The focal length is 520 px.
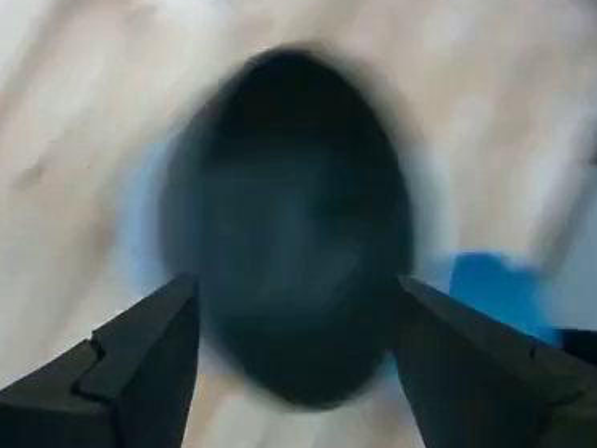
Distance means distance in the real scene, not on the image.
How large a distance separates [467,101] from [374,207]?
0.914ft

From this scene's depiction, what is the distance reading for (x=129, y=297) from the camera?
37.9 cm

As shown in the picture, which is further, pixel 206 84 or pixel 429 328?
pixel 206 84

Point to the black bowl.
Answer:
(291, 217)

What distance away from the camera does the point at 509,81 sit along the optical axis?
1.716 ft

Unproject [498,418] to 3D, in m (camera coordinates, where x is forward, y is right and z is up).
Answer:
(0.071, 0.026, -0.025)

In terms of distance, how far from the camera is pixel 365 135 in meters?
0.270

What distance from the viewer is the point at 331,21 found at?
44.0cm

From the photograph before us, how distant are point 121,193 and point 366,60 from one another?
0.239 m

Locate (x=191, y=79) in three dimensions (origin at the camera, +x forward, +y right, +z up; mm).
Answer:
(391, -83, 111)

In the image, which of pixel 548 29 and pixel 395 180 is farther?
pixel 548 29

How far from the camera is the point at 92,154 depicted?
0.363 m

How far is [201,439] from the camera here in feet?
1.336

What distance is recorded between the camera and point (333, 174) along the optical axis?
269 mm

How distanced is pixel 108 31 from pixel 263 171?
0.199m

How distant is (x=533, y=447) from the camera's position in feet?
0.209

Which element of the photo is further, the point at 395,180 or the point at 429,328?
the point at 395,180

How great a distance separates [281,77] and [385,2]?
261 mm
